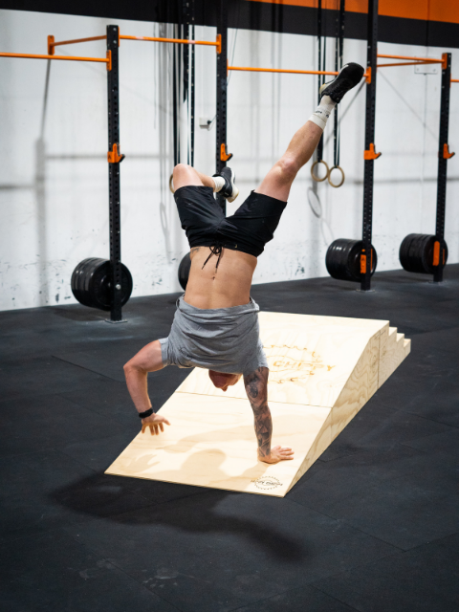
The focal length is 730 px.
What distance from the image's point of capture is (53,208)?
7309 mm

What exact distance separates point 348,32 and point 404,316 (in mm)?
4198

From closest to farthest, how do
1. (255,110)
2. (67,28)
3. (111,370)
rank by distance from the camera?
(111,370) → (67,28) → (255,110)

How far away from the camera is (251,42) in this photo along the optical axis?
846 centimetres

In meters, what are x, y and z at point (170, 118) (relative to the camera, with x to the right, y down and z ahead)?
(-0.64, -2.05, 7.94)

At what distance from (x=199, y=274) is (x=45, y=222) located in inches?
184

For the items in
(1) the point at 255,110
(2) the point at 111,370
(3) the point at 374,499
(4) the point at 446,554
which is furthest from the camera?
(1) the point at 255,110

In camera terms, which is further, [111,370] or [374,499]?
[111,370]

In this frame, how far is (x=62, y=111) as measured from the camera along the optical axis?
7.23 metres

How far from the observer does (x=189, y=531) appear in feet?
9.09

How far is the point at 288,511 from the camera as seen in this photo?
9.67 feet

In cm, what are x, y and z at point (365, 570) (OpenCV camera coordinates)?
(46, 90, 247)

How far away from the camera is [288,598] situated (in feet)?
7.56

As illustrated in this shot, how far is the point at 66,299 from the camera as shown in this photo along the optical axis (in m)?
7.54

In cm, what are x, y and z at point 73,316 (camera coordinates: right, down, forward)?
(-149, 10, 693)

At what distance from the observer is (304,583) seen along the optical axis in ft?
7.84

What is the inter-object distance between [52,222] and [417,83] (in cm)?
547

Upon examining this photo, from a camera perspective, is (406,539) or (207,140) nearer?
(406,539)

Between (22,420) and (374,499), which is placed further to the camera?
(22,420)

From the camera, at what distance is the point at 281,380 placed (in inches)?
157

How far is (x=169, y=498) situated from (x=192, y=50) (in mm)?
5908

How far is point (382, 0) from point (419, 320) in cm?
486

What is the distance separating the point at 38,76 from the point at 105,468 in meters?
4.85
